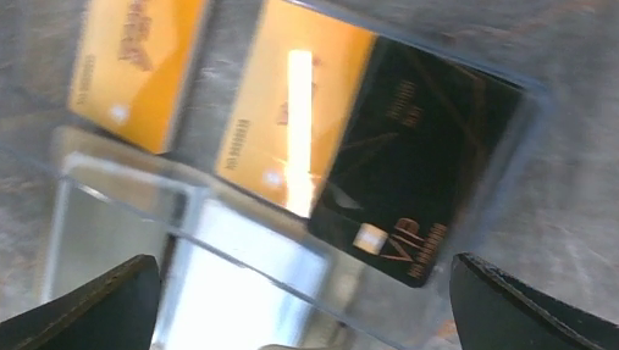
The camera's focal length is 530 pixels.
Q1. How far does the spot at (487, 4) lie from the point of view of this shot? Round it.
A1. 20 centimeters

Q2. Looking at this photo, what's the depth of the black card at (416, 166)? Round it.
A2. 20 centimeters

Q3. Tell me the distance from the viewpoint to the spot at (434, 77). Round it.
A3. 19 centimeters

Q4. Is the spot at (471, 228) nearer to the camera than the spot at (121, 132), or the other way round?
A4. The spot at (471, 228)

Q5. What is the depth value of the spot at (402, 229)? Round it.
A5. 21 centimeters

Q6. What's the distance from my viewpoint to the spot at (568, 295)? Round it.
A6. 21 centimeters

